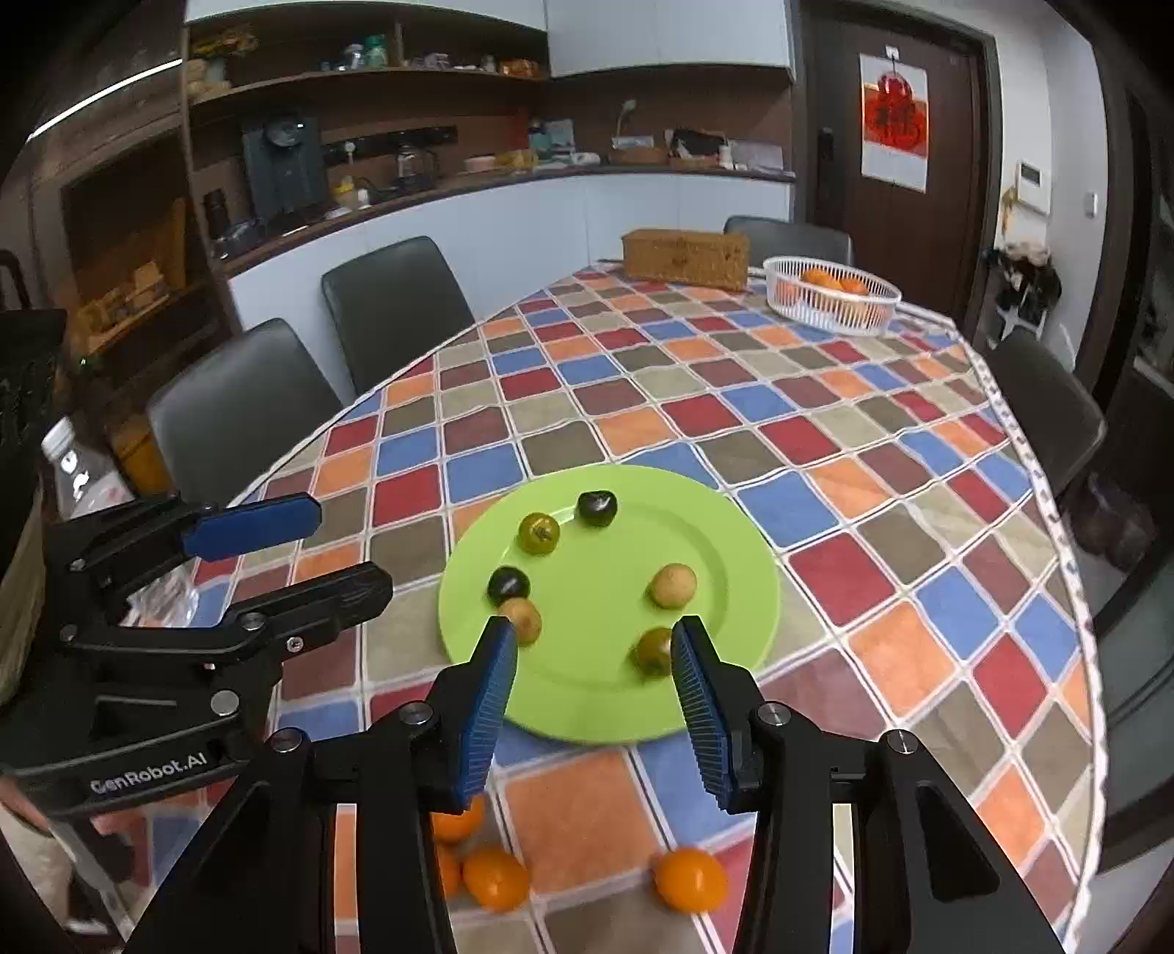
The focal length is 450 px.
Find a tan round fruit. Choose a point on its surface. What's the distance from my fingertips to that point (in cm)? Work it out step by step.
Where the fingertips would meet: at (597, 630), depth ≈ 12.9 cm
Tan round fruit: at (674, 584), depth ≈ 27.0 cm
Forward = object depth − fingertip depth = 27.0 − 12.9 = 14.1 cm
Right of the fingertips ≈ 4.8 cm
Down from the fingertips ≈ 1.1 cm
Straight-line distance = √(forward² + right² + down²) = √(14.1² + 4.8² + 1.1²) = 14.9 cm
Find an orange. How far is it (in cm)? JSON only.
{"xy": [690, 879], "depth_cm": 14.4}
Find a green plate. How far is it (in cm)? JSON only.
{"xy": [580, 687], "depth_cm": 23.9}
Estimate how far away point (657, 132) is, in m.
1.539
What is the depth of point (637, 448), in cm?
41.4
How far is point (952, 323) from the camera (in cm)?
72.5
